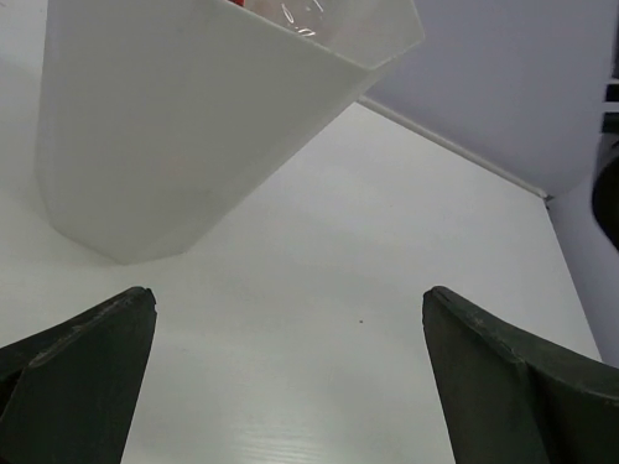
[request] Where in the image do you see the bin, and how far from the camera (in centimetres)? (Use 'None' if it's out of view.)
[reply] (156, 99), 24.9 centimetres
